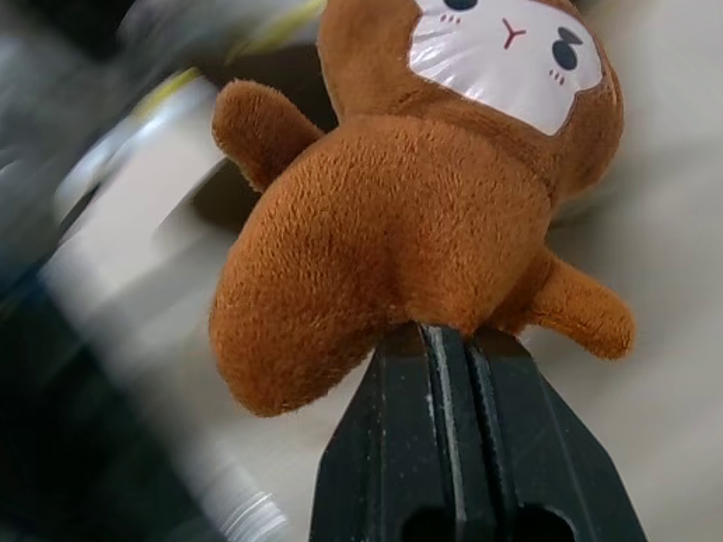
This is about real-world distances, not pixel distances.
1. How far does pixel 397,223 sit from pixel 280,233? Round it. Answer in a sentence.
From pixel 280,233 to pixel 397,223 it is 2 cm.
2. Along the viewing direction, how far away is the brown monkey toy seen at 425,174? Round it. Answer in a sentence.
The brown monkey toy seen at 425,174 lies at roughly 10 cm from the camera.
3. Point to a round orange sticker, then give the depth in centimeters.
This image doesn't seem to have a round orange sticker in it.
4. Say the depth of pixel 376,307. Round it. Answer in a sentence.
The estimated depth of pixel 376,307 from the camera is 10 cm.
